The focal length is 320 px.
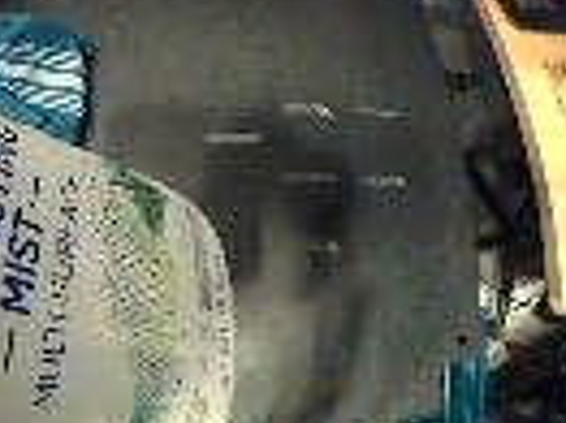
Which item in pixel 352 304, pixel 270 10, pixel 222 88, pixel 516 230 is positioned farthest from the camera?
pixel 516 230

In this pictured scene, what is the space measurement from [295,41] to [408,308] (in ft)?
1.006

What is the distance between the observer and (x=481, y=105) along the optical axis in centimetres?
60.8

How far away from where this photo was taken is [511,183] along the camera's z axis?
1.122 meters

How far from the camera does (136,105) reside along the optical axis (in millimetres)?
309

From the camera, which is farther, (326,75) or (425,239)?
(326,75)

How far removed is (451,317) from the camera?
0.296 metres

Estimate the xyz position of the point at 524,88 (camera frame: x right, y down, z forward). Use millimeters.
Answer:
(351, -168, 384)

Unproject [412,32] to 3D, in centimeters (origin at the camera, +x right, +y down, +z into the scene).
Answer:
(16.8, -22.2, 36.2)

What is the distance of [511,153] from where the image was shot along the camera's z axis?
1.057 m

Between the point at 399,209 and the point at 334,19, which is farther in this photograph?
the point at 334,19

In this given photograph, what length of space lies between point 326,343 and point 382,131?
0.706 feet

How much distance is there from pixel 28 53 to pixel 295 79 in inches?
11.80

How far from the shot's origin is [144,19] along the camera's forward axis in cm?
33.4

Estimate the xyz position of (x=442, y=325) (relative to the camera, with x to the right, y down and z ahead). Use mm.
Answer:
(157, 112, 294)

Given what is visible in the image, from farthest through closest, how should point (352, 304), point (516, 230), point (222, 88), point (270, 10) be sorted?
1. point (516, 230)
2. point (270, 10)
3. point (222, 88)
4. point (352, 304)

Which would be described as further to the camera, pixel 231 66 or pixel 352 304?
pixel 231 66

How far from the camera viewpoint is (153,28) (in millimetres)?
331

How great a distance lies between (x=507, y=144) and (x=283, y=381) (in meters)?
1.206

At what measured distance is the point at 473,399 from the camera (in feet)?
0.924

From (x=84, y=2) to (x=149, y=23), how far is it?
4.67 inches

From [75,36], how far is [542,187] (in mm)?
605

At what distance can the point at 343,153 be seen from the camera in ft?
1.045
